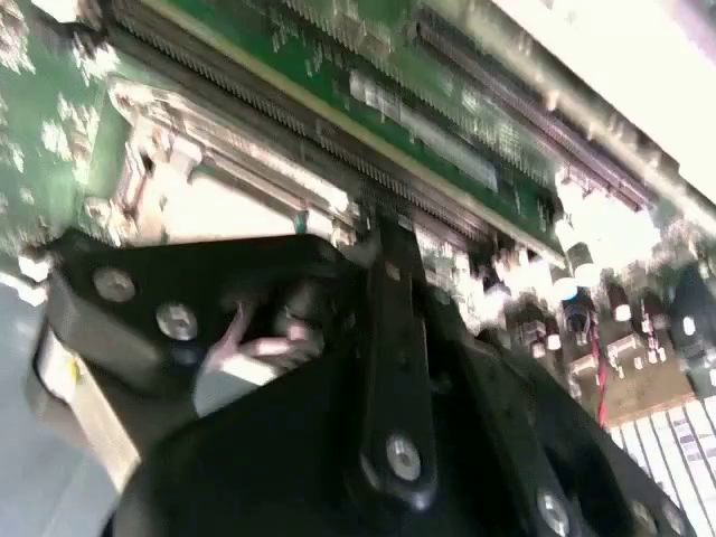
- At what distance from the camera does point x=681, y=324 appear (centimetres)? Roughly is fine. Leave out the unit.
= 16
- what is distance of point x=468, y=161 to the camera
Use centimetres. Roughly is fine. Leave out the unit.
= 12
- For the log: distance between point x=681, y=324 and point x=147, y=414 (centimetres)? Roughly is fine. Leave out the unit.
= 18
